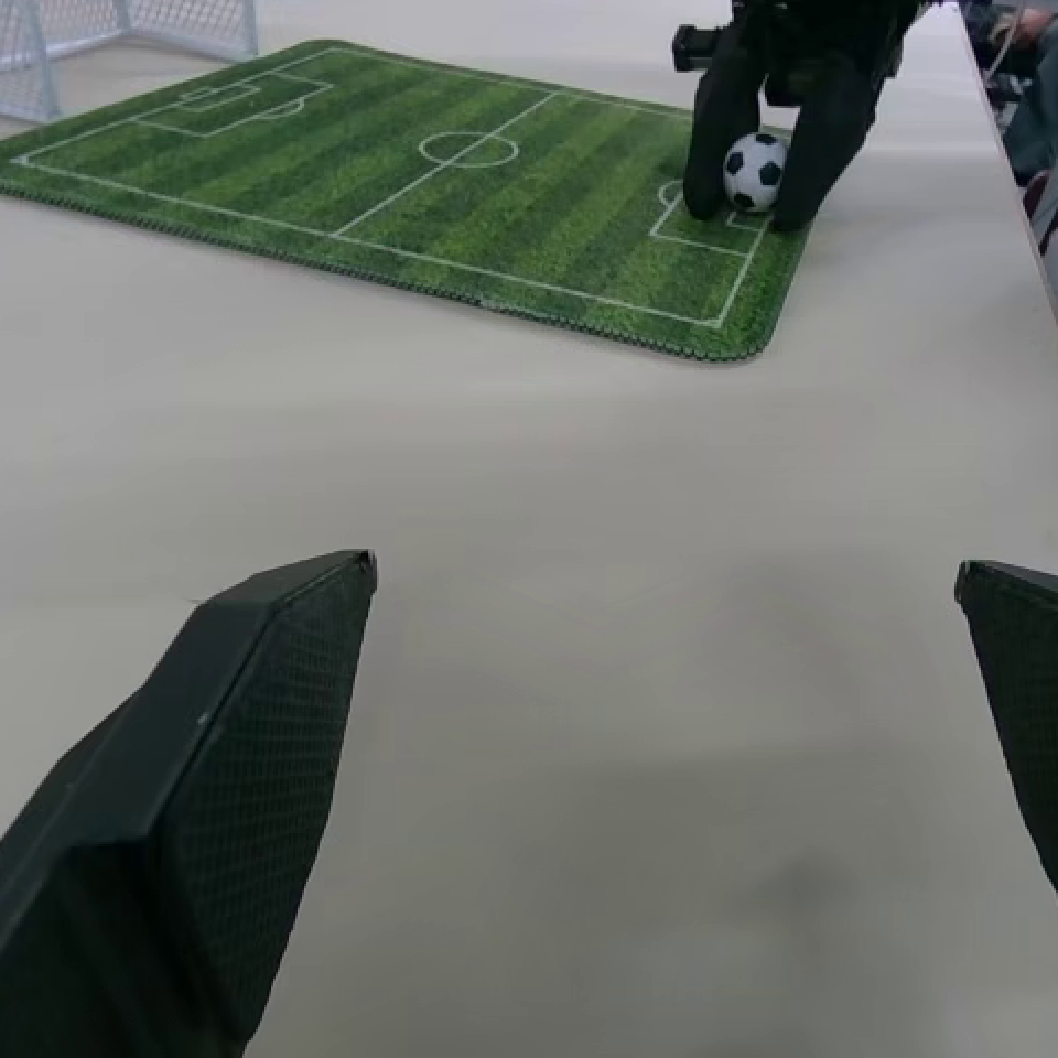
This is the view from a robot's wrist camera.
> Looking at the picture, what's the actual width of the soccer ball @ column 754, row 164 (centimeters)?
1.7 centimeters.
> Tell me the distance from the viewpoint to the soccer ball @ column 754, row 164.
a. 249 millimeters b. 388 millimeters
a
